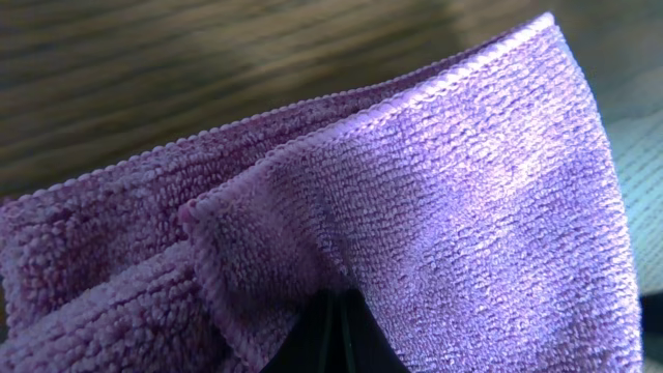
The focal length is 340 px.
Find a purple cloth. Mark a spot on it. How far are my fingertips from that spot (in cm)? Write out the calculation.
Where the fingertips would meet: pixel (330, 306), depth ≈ 9.5 cm
Purple cloth: pixel (418, 188), depth ≈ 8.4 cm
Ahead = object depth - fingertip depth = 8.4 - 9.5 = -1.1 cm
Right of the fingertips ≈ 2.2 cm
Down from the fingertips ≈ -3.3 cm
Total distance = √(ahead² + right² + down²) = √((-1.1)² + 2.2² + (-3.3)²) = 4.1 cm
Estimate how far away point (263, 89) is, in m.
0.10
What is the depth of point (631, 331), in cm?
8.6
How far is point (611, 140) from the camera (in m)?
0.15
